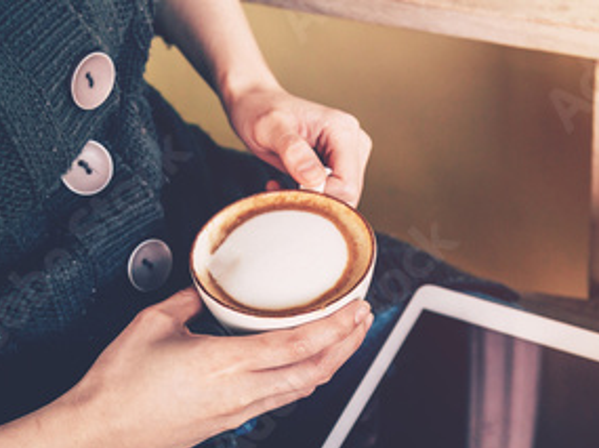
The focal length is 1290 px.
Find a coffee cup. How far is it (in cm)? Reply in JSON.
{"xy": [282, 259], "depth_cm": 66.5}
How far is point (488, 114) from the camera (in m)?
1.101
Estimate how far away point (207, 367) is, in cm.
66.1
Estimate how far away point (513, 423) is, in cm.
76.0
